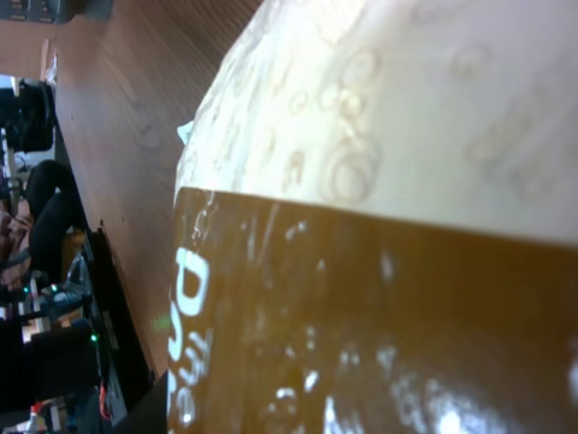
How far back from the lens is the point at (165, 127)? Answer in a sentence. By my estimate, the point at (165, 127) is 11.4 inches from the camera.
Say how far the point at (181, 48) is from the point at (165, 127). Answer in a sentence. The vector from the point at (181, 48) to the point at (165, 127) has a length of 2.3 inches.
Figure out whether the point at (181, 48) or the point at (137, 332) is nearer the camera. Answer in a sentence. Out of the point at (137, 332) and the point at (181, 48), closest to the camera is the point at (181, 48).
